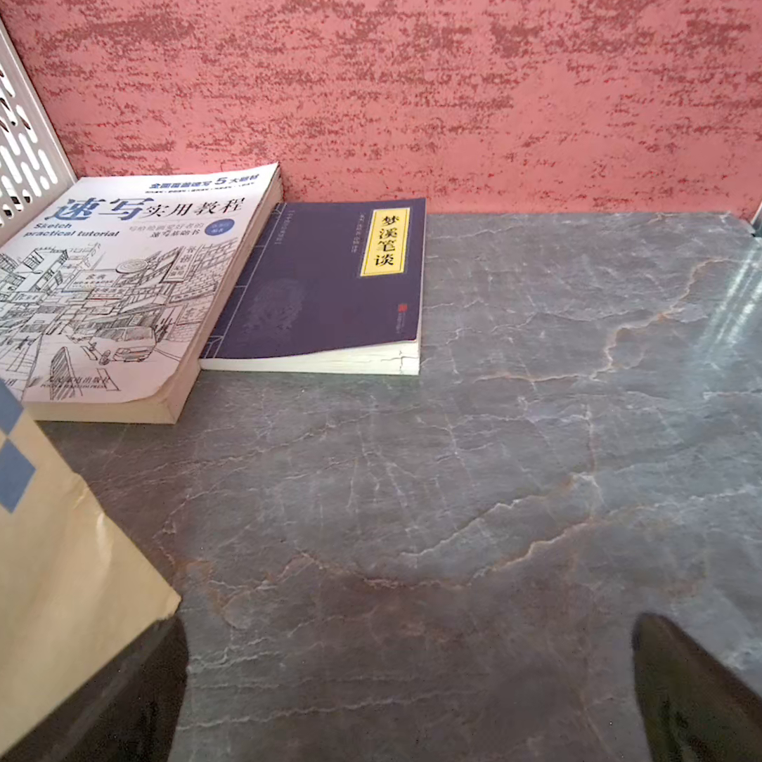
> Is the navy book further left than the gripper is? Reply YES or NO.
YES
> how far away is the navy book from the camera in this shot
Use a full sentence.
The distance from the camera to the navy book is 30.3 cm.
